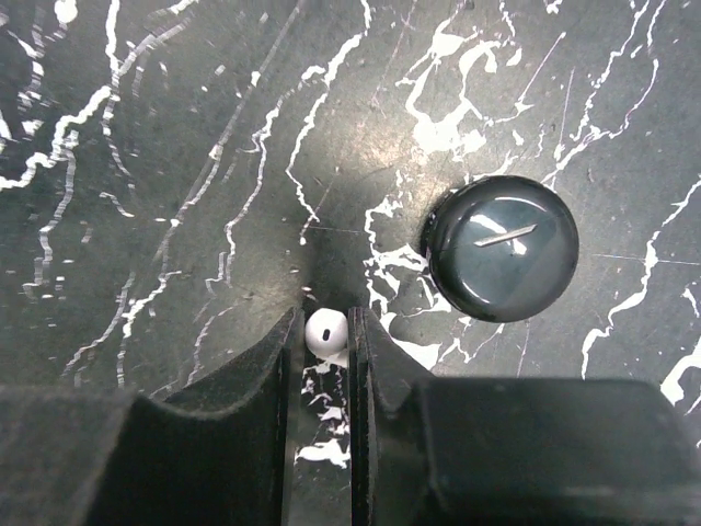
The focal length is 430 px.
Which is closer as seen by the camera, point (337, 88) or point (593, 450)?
point (593, 450)

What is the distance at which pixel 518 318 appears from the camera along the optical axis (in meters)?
0.142

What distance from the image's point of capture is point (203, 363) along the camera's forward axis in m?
0.167

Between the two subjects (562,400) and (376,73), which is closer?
(562,400)

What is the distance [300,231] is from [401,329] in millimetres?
52

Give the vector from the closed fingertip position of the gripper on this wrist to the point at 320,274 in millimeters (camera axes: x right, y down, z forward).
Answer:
(-3, -14, 10)

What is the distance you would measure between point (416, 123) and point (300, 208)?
0.051 metres

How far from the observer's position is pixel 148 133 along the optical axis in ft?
0.502

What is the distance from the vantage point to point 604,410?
1.28 inches

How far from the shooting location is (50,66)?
0.493 feet

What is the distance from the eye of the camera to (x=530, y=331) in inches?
6.32

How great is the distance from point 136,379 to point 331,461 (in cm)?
8.4

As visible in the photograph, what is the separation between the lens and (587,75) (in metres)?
0.146

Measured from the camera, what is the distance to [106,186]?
157 mm

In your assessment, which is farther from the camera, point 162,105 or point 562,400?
point 162,105

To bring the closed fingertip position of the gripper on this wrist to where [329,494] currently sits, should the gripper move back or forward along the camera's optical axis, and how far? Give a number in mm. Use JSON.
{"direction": "forward", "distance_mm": 25}

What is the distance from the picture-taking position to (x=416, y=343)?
16.3 centimetres

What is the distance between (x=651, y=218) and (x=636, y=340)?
0.045 m

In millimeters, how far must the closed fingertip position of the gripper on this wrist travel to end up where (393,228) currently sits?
39

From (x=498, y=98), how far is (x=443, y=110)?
2.0 cm

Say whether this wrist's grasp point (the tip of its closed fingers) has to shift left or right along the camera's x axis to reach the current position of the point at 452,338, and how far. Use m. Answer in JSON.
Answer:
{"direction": "right", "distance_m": 0.046}

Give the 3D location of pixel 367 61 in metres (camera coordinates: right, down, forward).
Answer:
(0.006, -0.070, 0.147)

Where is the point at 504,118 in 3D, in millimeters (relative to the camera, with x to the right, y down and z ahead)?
(53, -51, 149)

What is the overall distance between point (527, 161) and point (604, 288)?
55 millimetres

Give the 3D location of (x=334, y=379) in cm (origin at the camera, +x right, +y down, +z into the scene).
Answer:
(-0.6, 4.3, 16.6)
